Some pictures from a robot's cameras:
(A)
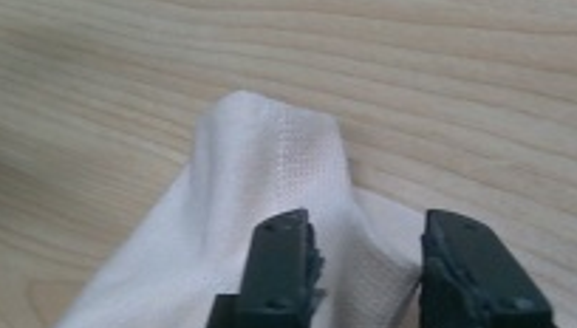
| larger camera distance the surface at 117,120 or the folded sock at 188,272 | The surface at 117,120. |
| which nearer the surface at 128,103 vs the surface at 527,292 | The surface at 527,292. |
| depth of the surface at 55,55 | 23.6 cm. |
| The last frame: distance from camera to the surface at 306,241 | 8.9 cm. |
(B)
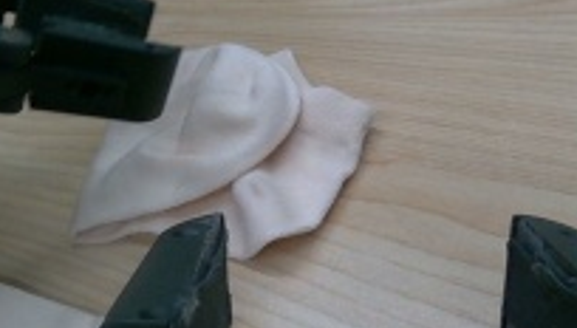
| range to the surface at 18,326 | 20.1 cm. |
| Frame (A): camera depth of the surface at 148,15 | 23.1 cm. |
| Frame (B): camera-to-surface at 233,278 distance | 19.1 cm. |
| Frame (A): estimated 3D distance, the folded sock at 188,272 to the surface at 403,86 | 8.0 cm. |
